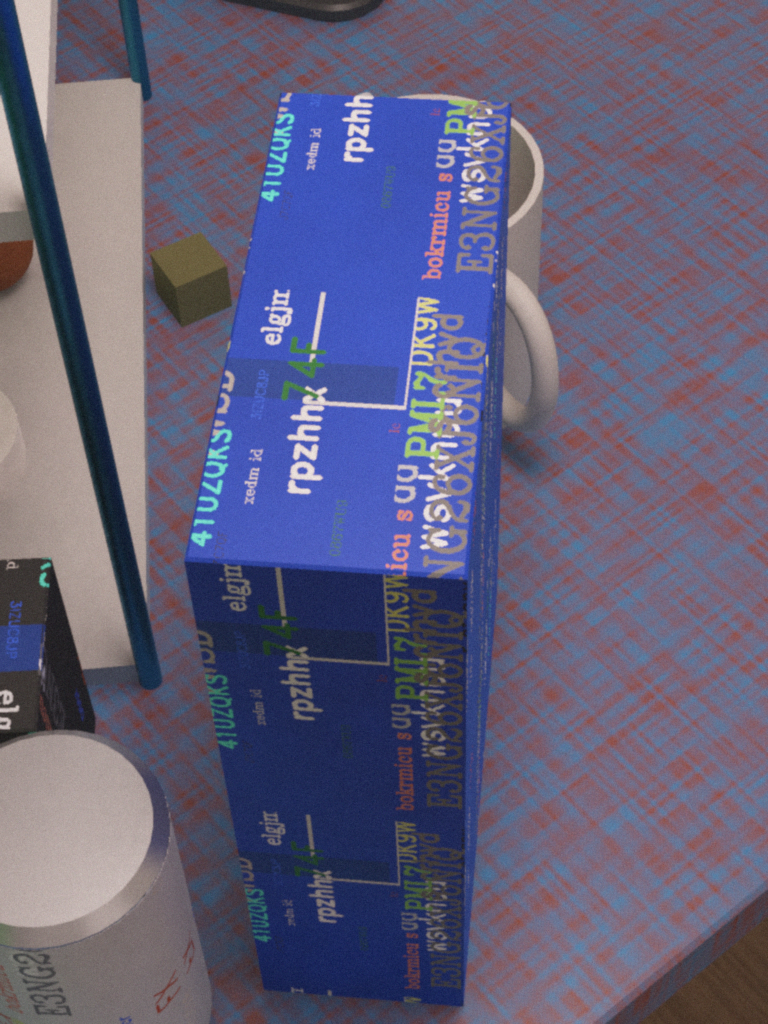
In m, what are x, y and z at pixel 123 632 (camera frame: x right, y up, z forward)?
(-0.093, -0.043, 0.688)

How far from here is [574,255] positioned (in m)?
0.814

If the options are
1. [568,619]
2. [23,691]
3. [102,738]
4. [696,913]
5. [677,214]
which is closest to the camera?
[102,738]

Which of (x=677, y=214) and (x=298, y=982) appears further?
(x=677, y=214)

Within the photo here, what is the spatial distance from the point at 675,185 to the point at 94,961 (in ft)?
1.533

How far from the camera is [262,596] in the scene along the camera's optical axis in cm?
44.0

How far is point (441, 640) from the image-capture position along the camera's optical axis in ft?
1.466

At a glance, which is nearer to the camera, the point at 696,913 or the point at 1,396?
the point at 696,913

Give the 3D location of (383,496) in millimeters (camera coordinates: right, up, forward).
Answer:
(0, 4, 441)

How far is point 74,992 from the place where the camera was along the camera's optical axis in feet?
1.706

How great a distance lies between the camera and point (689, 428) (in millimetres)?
754

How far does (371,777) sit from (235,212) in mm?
396

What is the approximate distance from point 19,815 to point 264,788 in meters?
0.067

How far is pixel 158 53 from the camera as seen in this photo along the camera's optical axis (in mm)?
905

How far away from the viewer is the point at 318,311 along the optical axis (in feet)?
1.568

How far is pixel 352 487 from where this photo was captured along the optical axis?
1.454 ft

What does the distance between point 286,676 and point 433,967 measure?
0.530 ft
